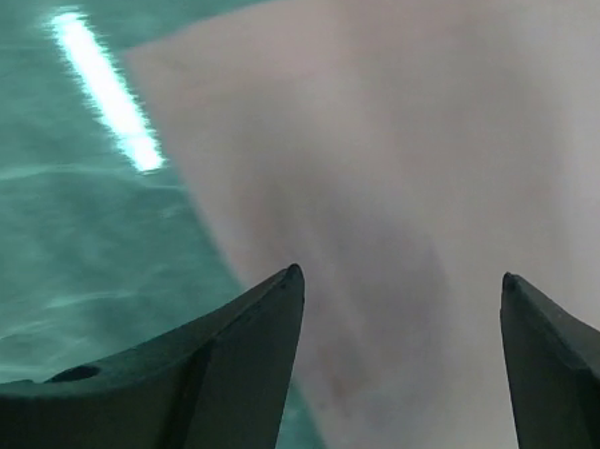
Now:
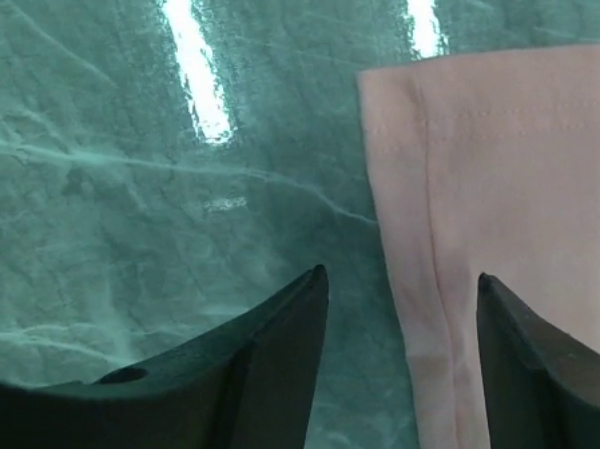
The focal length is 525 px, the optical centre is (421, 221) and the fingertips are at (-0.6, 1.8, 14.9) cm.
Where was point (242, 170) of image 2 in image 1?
[40, 168]
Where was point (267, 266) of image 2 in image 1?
[98, 251]
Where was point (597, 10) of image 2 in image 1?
out of view
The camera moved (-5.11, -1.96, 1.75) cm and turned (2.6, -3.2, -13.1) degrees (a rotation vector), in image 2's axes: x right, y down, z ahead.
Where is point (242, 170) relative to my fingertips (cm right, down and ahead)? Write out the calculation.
Same point in image 1: (40, 168)
Lens distortion: small
Corrected for the turn = (40, 168) rotated by (-2.6, 3.2, 13.1) degrees = (103, 115)
Parallax in x = 103 − 242 = -139 px
Pixels from centre = 103 − 421 = -318 px
Depth = (focal length × move right − pixels from centre × move ahead) / parallax = (525 × (-5.11) − (-318) × 1.75) / (-139) = (-2682.75 − (-556.5)) / (-139) = -2126.25 / (-139) = 15.3 cm
Right of the camera = (x − centre x) × depth / focal length = (242 − 421) × 15.3 / 525 = -5.2 cm
Down from the camera = (y − centre y) × depth / focal length = (170 − 221) × 15.3 / 525 = -1.5 cm
Offset = (right, down, depth) − fingertips = (-5.2, -1.5, 15.3) − (-0.6, 1.8, 14.9) = (-4.6, -3.3, 0.4) cm
Between the fingers? no
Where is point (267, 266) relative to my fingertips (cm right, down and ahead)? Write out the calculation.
Same point in image 1: (98, 251)
Lens distortion: small
Corrected for the turn = (98, 251) rotated by (-2.6, 3.2, 13.1) degrees = (136, 205)
Parallax in x = 136 − 267 = -131 px
Pixels from centre = 136 − 421 = -285 px
Depth = (focal length × move right − pixels from centre × move ahead) / parallax = (525 × (-5.11) − (-285) × 1.75) / (-131) = (-2682.75 − (-498.75)) / (-131) = -2184 / (-131) = 16.7 cm
Right of the camera = (x − centre x) × depth / focal length = (267 − 421) × 16.7 / 525 = -4.9 cm
Down from the camera = (y − centre y) × depth / focal length = (266 − 221) × 16.7 / 525 = 1.4 cm
Offset = (right, down, depth) − fingertips = (-4.9, 1.4, 16.7) − (-0.6, 1.8, 14.9) = (-4.3, -0.4, 1.8) cm
Between the fingers? maybe
